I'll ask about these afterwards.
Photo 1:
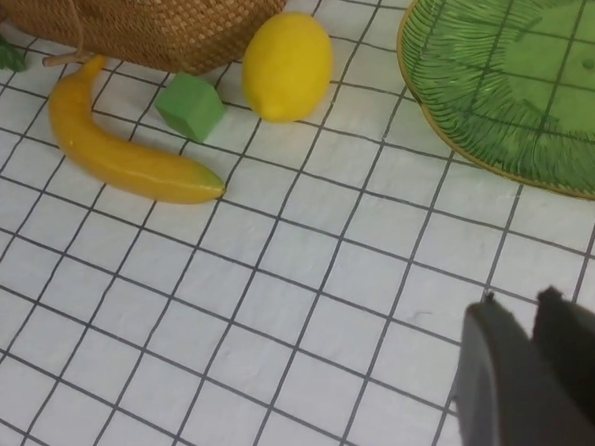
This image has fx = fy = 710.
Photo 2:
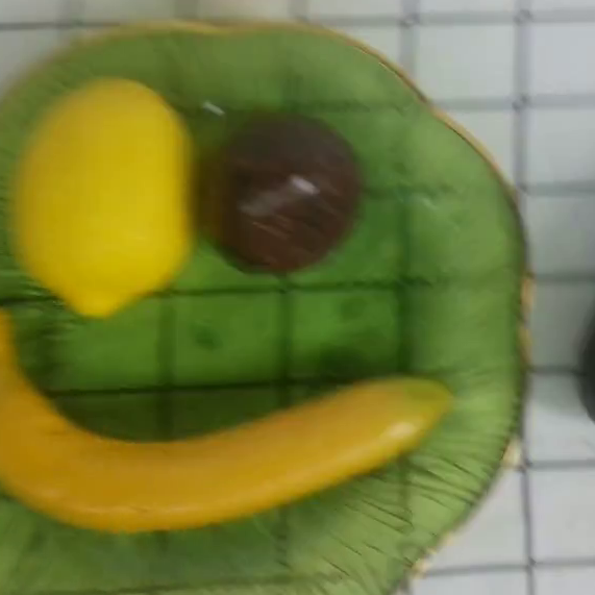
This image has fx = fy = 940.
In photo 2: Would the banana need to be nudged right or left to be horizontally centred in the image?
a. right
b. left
a
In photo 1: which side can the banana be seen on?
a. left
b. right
a
